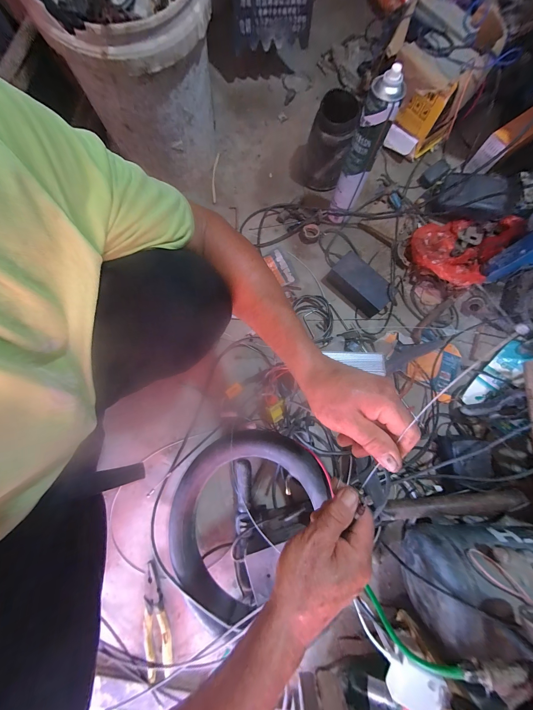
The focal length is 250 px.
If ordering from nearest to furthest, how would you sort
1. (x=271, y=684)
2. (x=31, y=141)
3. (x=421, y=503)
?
(x=31, y=141) → (x=271, y=684) → (x=421, y=503)

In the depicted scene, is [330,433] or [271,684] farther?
[330,433]

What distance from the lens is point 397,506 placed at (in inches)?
20.01

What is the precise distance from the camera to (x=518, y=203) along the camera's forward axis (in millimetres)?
652

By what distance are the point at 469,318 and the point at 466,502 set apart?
17.91 inches

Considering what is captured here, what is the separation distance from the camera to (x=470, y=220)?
706 mm

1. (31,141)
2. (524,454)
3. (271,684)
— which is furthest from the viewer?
(524,454)

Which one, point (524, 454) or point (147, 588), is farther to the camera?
point (524, 454)

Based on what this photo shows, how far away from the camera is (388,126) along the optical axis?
0.48 meters

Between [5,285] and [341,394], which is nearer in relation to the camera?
[5,285]

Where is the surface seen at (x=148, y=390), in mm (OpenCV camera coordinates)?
(-291, 89, 608)

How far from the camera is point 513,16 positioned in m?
0.65

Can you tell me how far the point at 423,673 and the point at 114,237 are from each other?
0.68 meters

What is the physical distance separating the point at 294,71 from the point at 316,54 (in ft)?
0.37

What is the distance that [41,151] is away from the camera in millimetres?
152

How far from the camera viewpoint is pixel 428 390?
610 mm

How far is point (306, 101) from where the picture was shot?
0.82 metres

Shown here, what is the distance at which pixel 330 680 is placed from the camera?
476mm

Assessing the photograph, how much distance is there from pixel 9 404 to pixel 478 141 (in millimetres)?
1167

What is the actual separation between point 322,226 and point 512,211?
51.0 cm

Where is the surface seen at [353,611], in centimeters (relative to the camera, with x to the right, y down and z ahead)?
(18.8, 55.6, 53.1)

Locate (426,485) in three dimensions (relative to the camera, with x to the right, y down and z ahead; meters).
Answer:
(0.384, 0.313, 0.588)

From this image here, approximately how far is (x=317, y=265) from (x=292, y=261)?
71mm
